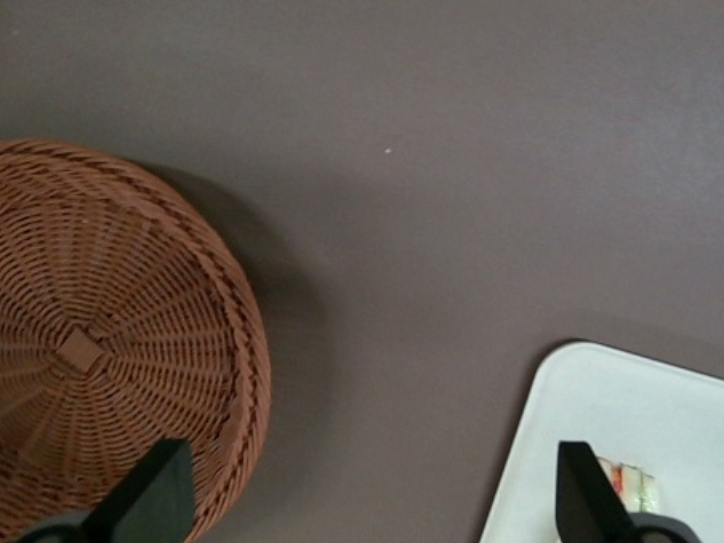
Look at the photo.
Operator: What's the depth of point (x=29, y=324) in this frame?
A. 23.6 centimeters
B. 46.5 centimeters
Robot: B
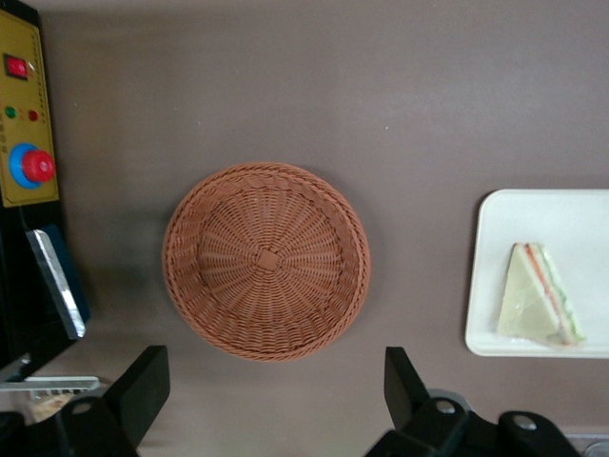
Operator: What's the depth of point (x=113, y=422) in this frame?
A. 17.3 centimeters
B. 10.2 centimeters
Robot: B
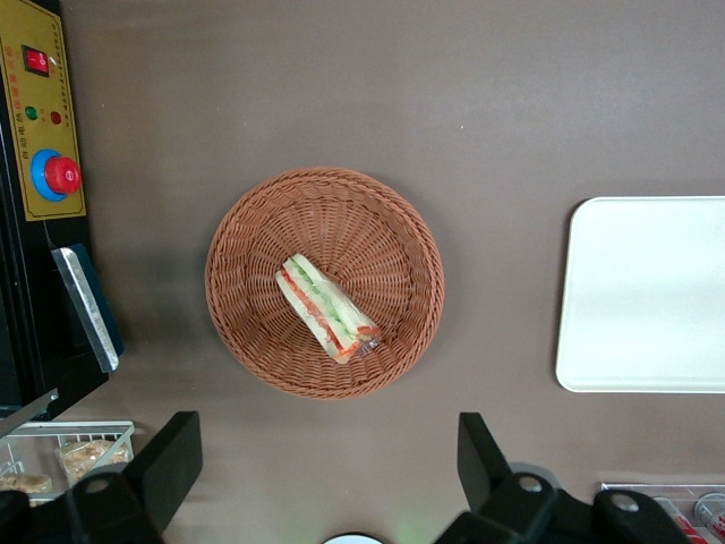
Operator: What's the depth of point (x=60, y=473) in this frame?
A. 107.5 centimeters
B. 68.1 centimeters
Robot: B
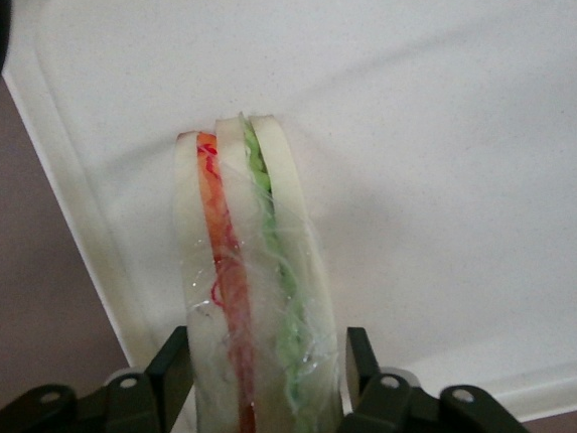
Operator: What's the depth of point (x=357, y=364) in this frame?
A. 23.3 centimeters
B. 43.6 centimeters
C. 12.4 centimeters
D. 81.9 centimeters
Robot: C
